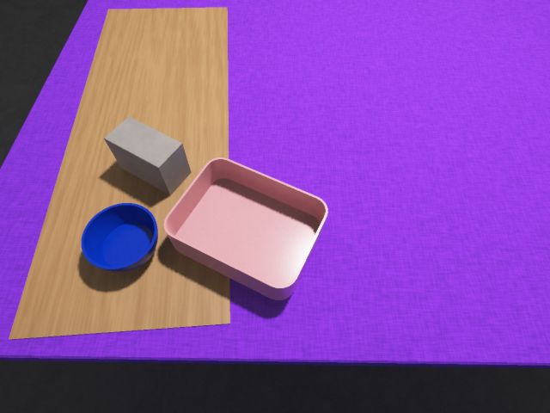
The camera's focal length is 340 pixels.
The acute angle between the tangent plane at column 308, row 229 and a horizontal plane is 0°.
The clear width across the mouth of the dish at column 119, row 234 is 7.2 centimetres.
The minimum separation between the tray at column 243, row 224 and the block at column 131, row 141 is 3.3 centimetres.
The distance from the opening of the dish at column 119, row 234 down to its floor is 2.7 centimetres.
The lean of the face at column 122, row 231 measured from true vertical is 90°.
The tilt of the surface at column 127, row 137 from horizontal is 0°.
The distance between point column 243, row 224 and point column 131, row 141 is 16.1 centimetres.
